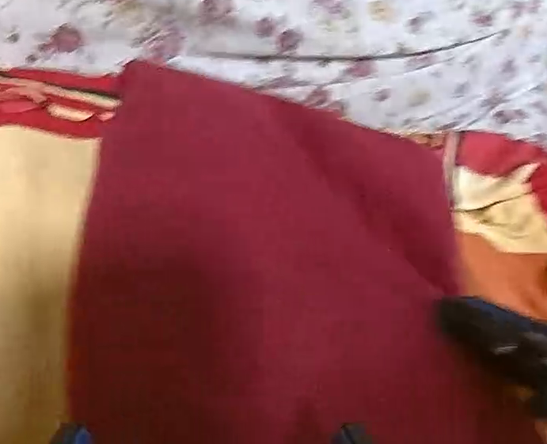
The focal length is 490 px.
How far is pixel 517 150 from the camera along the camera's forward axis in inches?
17.94

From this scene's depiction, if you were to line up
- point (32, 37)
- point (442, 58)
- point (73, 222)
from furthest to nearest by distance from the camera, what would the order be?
1. point (442, 58)
2. point (32, 37)
3. point (73, 222)

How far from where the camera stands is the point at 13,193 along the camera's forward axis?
24.1 centimetres

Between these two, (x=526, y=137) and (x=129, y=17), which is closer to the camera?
(x=129, y=17)

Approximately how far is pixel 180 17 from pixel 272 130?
16.2 cm

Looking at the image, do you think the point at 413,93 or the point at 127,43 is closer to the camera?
the point at 127,43

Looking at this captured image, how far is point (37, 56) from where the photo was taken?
325 millimetres

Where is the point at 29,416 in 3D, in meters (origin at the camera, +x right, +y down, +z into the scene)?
(-0.094, 0.073, 0.160)

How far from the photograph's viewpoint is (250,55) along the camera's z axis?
39.2 centimetres

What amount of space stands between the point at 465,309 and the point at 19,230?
21.5 centimetres

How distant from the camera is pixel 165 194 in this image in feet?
0.659

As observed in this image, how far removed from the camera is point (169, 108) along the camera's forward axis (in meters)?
0.240

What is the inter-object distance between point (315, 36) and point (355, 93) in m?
0.077

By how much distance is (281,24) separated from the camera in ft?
1.253

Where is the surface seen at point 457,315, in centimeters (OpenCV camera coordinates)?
(7.9, 3.7, 19.4)

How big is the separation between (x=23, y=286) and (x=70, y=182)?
8.4 centimetres

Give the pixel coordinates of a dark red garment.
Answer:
(254,315)

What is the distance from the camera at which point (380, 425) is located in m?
0.169
